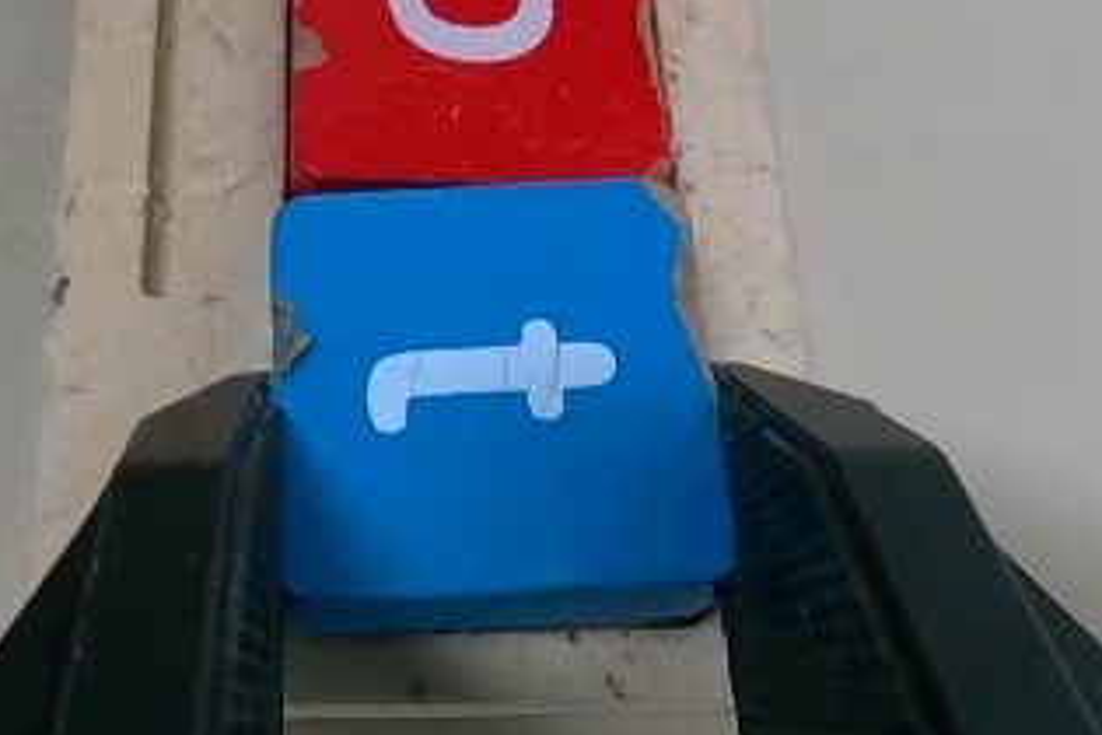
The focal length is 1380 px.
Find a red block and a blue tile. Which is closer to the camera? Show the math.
Red block: at (467, 12), depth ≈ 11.2 cm
Blue tile: at (491, 386), depth ≈ 9.1 cm
Comparison: 9.1 < 11.2
Closer: blue tile
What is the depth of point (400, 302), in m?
0.10
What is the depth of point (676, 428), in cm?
8.9
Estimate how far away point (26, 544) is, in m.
0.10
